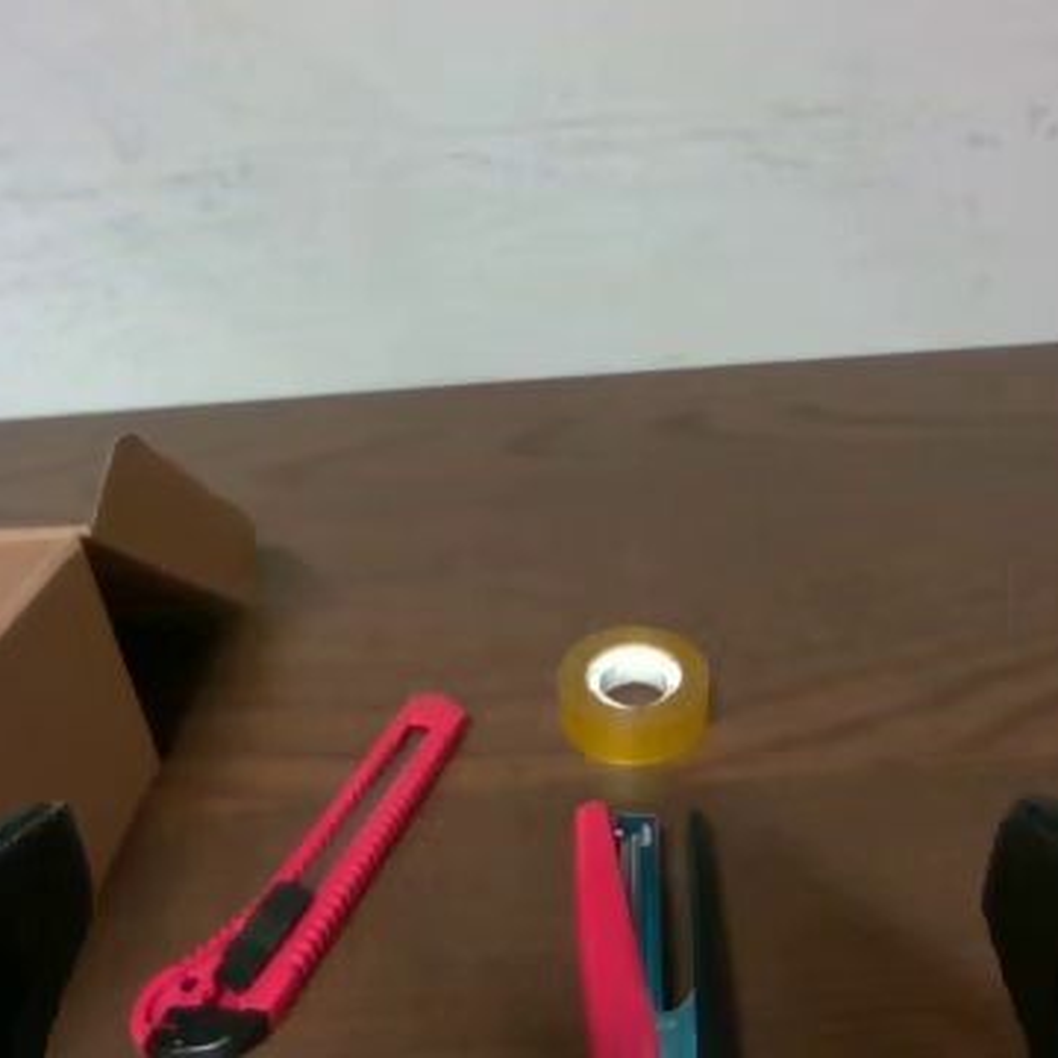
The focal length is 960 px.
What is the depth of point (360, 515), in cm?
48.8
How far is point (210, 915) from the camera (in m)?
0.29
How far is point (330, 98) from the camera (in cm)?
52.7
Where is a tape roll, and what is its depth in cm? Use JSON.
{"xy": [633, 674], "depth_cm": 35.7}
